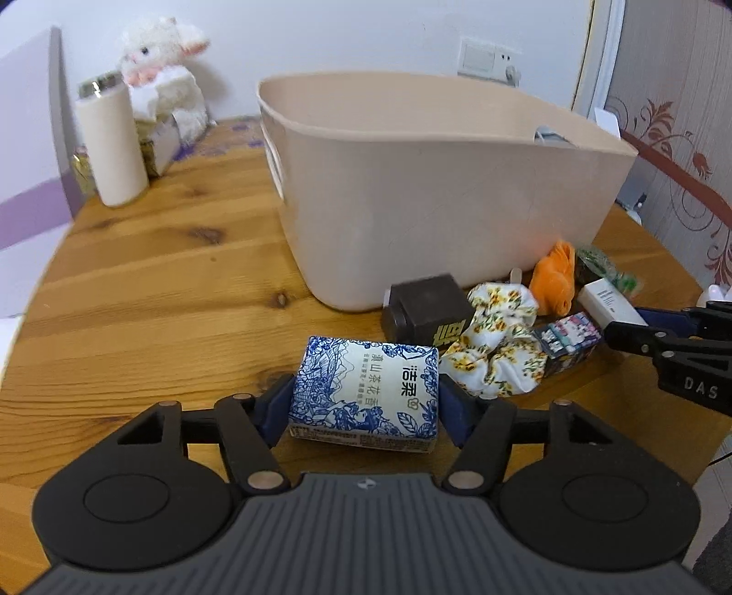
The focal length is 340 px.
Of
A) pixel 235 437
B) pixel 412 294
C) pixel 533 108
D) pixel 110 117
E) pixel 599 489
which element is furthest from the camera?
pixel 533 108

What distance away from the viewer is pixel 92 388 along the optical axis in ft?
0.512

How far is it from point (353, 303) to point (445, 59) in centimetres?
63.3

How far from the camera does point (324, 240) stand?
16.6 cm

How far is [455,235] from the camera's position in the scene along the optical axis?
17.9 centimetres

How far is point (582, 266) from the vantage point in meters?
0.227

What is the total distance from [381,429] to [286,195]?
13.5 centimetres

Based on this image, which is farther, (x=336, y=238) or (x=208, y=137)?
(x=208, y=137)

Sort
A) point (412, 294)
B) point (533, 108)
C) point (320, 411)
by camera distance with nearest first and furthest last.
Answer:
1. point (320, 411)
2. point (412, 294)
3. point (533, 108)

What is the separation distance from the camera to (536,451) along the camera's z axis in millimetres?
150

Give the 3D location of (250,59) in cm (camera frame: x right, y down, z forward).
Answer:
(-20.7, -41.8, 46.4)

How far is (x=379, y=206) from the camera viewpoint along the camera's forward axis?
0.149m

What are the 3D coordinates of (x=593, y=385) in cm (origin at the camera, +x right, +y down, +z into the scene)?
(14.7, 5.7, 18.4)

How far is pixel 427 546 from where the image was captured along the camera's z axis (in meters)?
0.043

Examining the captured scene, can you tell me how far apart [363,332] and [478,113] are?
0.295 m

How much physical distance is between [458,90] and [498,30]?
0.453 meters

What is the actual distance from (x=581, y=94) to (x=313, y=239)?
37.34 inches

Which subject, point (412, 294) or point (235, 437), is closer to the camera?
point (235, 437)

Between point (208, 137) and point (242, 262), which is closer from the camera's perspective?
point (242, 262)

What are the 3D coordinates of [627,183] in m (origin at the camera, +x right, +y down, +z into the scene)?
(0.604, -0.269, 0.596)

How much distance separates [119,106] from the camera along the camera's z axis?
23.7cm

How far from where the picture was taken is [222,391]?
170mm

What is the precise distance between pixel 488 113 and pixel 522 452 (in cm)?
35.3
